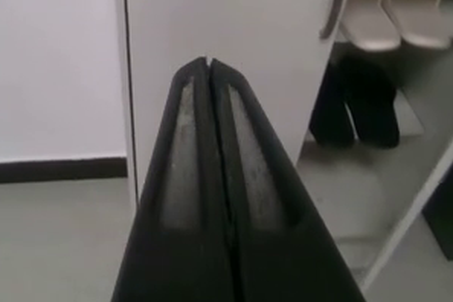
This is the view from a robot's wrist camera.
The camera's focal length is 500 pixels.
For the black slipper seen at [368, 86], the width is 10.0 cm.
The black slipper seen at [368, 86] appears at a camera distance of 102.2 cm.
